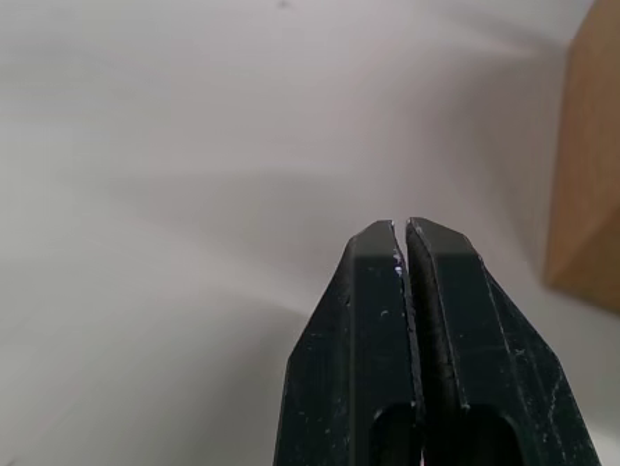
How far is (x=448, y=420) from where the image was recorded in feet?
0.198

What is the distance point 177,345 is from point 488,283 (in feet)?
0.190

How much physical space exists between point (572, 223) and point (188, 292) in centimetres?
8.1

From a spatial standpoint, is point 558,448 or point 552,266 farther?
point 552,266

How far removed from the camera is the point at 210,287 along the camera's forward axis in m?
0.108

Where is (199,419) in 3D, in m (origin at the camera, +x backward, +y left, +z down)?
(-0.094, 0.018, 0.031)

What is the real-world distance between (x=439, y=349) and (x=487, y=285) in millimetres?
11

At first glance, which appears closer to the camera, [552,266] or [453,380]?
[453,380]

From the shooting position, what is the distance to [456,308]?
67 millimetres

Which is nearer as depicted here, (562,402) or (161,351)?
(562,402)

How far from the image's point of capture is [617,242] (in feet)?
0.326

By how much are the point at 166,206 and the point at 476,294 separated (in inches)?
2.84

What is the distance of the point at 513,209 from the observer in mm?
130

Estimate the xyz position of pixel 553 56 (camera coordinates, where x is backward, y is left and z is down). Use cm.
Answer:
(-16.6, -7.8, -5.6)

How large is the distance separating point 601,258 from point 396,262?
55mm

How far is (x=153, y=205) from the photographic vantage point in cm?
11.7

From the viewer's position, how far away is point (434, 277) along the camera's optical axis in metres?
0.072

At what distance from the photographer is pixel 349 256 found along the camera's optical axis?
79mm

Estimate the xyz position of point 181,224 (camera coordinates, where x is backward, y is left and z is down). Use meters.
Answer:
(-0.115, 0.026, -0.002)

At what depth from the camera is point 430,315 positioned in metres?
0.069
